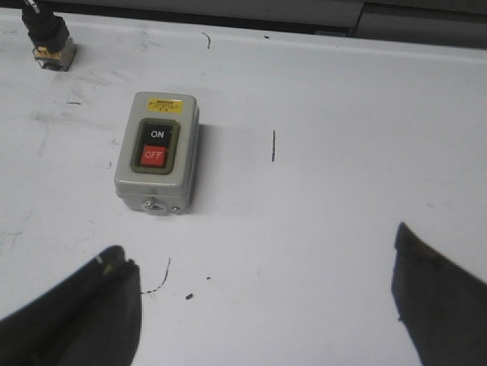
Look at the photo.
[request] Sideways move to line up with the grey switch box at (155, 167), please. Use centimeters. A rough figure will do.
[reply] 8 centimeters to the left.
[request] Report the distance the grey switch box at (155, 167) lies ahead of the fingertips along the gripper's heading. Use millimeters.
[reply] Roughly 195 millimeters ahead of the tips.
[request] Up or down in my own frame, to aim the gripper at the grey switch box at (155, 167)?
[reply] Go down.
